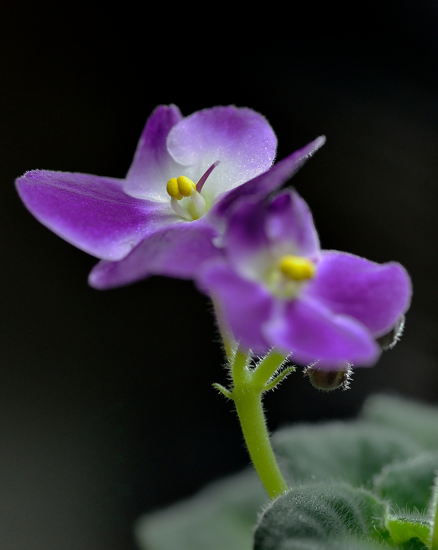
**How much distance separates the camera from the second purple flower at 301,287?**
8.5 centimetres

**How far back from the lens is the purple flower at 164,193?**
11.1 centimetres

**In the actual world, the spot at pixel 254,380 is how far from the flower stalk at 253,404?**
0.4 centimetres

**Report the depth value at the spot at pixel 250,304.**
8.1 centimetres

